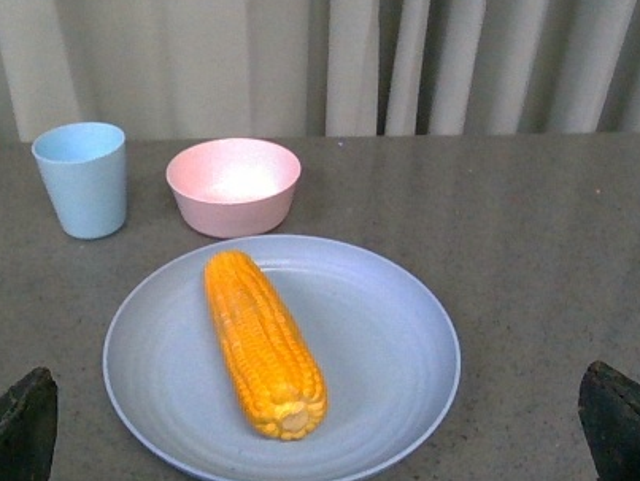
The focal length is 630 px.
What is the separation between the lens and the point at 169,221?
0.568 metres

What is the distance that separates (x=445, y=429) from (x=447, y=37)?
1.439ft

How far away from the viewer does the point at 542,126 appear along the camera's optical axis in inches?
30.87

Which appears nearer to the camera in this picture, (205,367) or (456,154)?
(205,367)

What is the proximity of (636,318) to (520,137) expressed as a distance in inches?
12.45

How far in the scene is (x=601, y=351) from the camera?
45.3 cm

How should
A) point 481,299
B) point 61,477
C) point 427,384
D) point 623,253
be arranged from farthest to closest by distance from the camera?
point 623,253 → point 481,299 → point 427,384 → point 61,477

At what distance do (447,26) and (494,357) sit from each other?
37.9 centimetres

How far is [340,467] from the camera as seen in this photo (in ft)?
1.151

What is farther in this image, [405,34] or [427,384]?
[405,34]

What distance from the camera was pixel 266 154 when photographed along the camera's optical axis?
601 mm

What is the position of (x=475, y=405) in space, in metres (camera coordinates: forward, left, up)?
(0.404, -0.096, -0.103)

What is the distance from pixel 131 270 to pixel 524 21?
1.565ft

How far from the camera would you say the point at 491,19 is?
2.241 ft

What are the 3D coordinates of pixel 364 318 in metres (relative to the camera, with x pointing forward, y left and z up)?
(0.455, -0.031, -0.056)

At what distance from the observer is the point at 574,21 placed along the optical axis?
710mm

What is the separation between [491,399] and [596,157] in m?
0.402

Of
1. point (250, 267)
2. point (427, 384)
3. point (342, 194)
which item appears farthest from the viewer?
point (342, 194)

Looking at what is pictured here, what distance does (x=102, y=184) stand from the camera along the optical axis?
508 mm

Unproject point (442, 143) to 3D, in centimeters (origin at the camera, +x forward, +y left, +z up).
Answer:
(72.9, -13.6, 10.9)

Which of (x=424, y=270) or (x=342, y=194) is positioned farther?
(x=342, y=194)

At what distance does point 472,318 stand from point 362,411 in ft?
0.432

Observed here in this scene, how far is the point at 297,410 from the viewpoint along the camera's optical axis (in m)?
0.347
